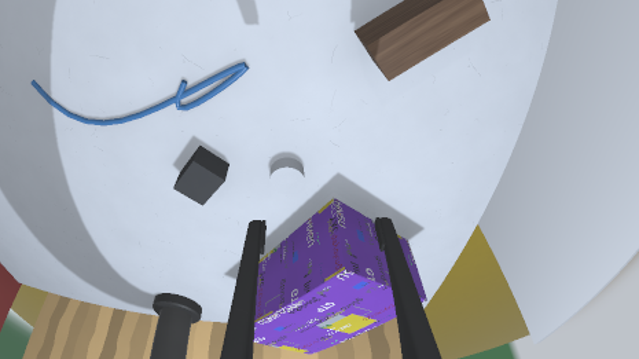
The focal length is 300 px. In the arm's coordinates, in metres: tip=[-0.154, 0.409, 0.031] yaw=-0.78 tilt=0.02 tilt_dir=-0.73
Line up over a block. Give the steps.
Block: pixel (422, 25)
Going straight down, the gripper lands at: (308, 107)
Offset right in the image ≈ 0.072 m
Offset up in the image ≈ 0.084 m
Image right, in the arm's axes = (cos(yaw), sin(yaw)) = (cos(-0.78), sin(-0.78)) = (0.711, -0.703)
Image up, in the arm's axes = (-sin(yaw), cos(yaw)) = (0.703, 0.711)
Move = offset right · image right + offset up · image up = 0.072 · (0.711, -0.703) + 0.084 · (0.703, 0.711) = (0.110, 0.009) m
Goal = tip + move = (-0.154, 0.409) + (0.110, 0.009) = (-0.044, 0.418) m
Length of the move = √(0.110² + 0.009²) = 0.110 m
Lined up before moving (within 0.02 m)? 0.110 ≥ 0.02, so no
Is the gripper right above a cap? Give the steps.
Cap: pixel (286, 176)
Going straight down, the gripper lands at: (308, 107)
Offset right in the image ≈ -0.021 m
Offset up in the image ≈ -0.063 m
Image right, in the arm's axes = (cos(yaw), sin(yaw)) = (cos(-0.78), sin(-0.78)) = (0.711, -0.703)
Image up, in the arm's axes = (-sin(yaw), cos(yaw)) = (0.703, 0.711)
Move = offset right · image right + offset up · image up = -0.021 · (0.711, -0.703) + (-0.063) · (0.703, 0.711) = (-0.059, -0.030) m
Goal = tip + move = (-0.154, 0.409) + (-0.059, -0.030) = (-0.213, 0.379) m
Length of the move = √((-0.059)² + (-0.030)²) = 0.066 m
Lined up (within 0.02 m)? 0.066 ≥ 0.02, so no
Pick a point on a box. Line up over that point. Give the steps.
Box: pixel (326, 282)
Going straight down, the gripper lands at: (308, 107)
Offset right in the image ≈ 0.013 m
Offset up in the image ≈ -0.125 m
Image right, in the arm's axes = (cos(yaw), sin(yaw)) = (cos(-0.78), sin(-0.78)) = (0.711, -0.703)
Image up, in the arm's axes = (-sin(yaw), cos(yaw)) = (0.703, 0.711)
Move = offset right · image right + offset up · image up = 0.013 · (0.711, -0.703) + (-0.125) · (0.703, 0.711) = (-0.079, -0.098) m
Goal = tip + move = (-0.154, 0.409) + (-0.079, -0.098) = (-0.233, 0.311) m
Length of the move = √((-0.079)² + (-0.098)²) = 0.126 m
Lined up before moving (within 0.02 m)? 0.126 ≥ 0.02, so no
